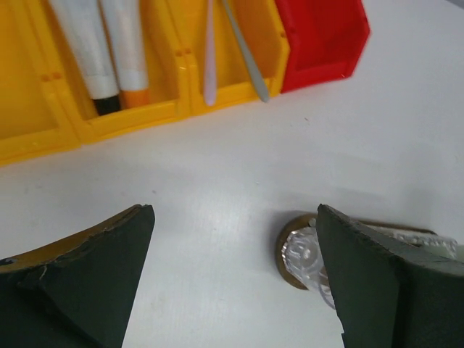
(1) how much do we shift the wrist sideways to center the fingers on the pale tube @ <121, 14>
I need it in mm. No need to be exact. Tell me briefly.
Solution: From here, 113 millimetres to the left.
(2) Are my finger tips less than 400 millimetres off from the yellow bin @ <257, 16>? Yes or no?
Solution: yes
(3) Along the approach axis only, how far from the fingertips to the pale tube @ <121, 14> in mm? No need to be exact. Tell me briefly.
Solution: 220 millimetres ahead.
